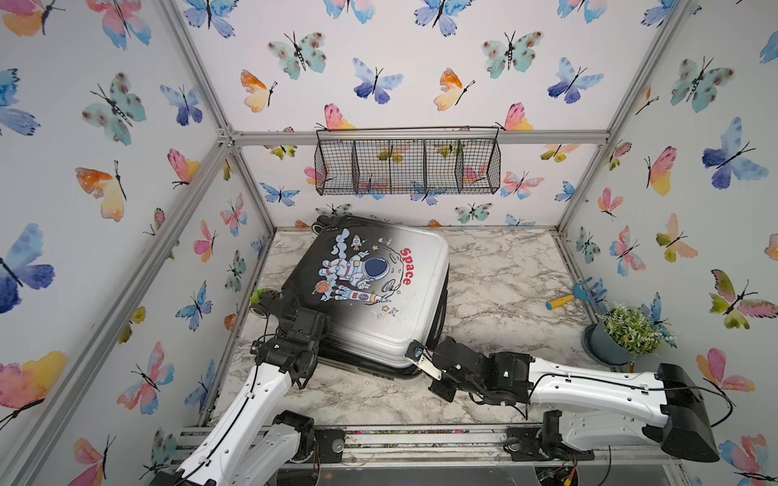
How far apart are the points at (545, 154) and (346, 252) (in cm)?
74.3
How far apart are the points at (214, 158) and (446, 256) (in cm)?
71.0
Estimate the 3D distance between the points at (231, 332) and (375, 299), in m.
0.569
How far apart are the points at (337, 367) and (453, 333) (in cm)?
35.9
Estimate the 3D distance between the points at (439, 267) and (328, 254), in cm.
30.9
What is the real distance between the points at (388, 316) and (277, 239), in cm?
68.9
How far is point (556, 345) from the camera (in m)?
0.924
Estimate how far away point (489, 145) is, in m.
0.952
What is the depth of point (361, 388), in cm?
84.4
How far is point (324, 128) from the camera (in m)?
0.954
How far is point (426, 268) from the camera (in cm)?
81.8
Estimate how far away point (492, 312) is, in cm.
99.5
